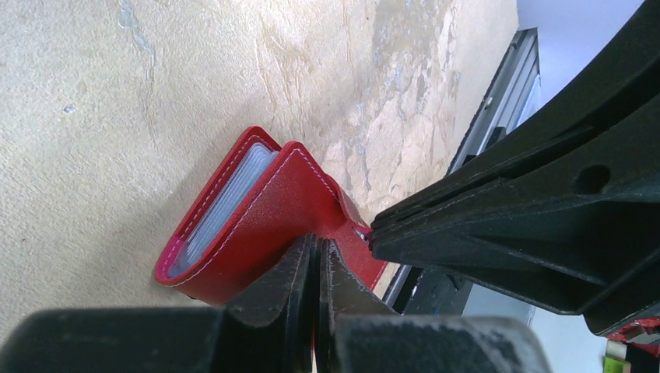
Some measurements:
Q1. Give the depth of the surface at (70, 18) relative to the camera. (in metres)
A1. 0.103 m

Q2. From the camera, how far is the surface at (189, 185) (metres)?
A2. 0.137 m

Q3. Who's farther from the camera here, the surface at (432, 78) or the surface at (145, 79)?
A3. the surface at (432, 78)

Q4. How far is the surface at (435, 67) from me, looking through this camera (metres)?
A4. 0.287 m

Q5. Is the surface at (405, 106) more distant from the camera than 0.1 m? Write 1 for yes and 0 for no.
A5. 1

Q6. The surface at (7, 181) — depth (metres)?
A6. 0.097 m

